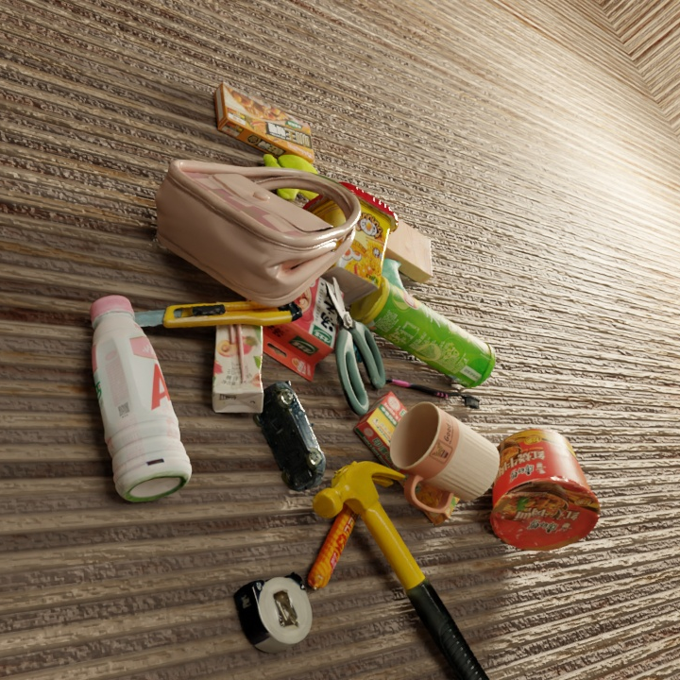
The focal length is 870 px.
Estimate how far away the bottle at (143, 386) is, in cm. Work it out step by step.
Opposite edges: (100, 298), (160, 498)
Actual size ≈ 19.4 cm
Apparent size = √((160 − 100)² + (498 − 298)²) = 209 px
Distance from the camera = focal length × actual size / apparent size = 870 × 19.4 / 209 = 80.8 cm
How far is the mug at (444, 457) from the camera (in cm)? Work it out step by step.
Opposite edges: (396, 426), (489, 488)
Actual size ≈ 13.2 cm
Apparent size = √((489 − 396)² + (488 − 426)²) = 112 px
Distance from the camera = focal length × actual size / apparent size = 870 × 13.2 / 112 = 102.5 cm
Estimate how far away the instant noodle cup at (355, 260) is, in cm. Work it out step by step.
Opposite edges: (318, 196), (373, 291)
Actual size ≈ 14.3 cm
Apparent size = √((373 − 318)² + (291 − 196)²) = 110 px
Distance from the camera = focal length × actual size / apparent size = 870 × 14.3 / 110 = 113.1 cm
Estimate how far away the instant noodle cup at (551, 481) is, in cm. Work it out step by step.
Opposite edges: (542, 428), (542, 550)
Actual size ≈ 15.9 cm
Apparent size = 550 − 428 = 122 px
Distance from the camera = focal length × actual size / apparent size = 870 × 15.9 / 122 = 113.4 cm
